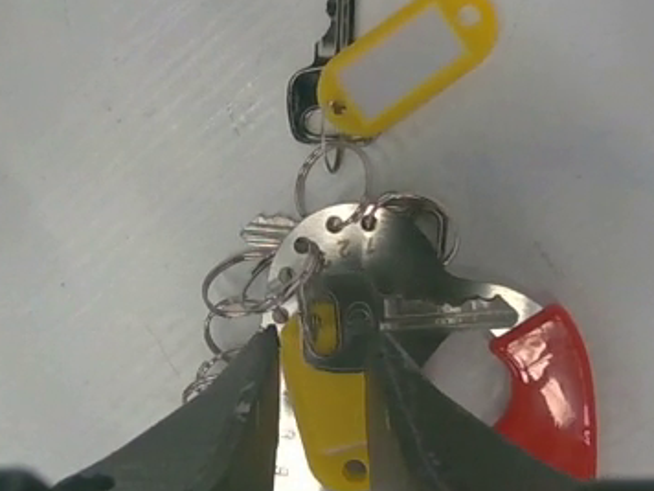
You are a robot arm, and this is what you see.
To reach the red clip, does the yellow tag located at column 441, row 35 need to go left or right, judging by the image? Right.
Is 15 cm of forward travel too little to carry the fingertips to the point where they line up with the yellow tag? No.
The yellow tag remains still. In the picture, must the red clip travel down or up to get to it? Up.
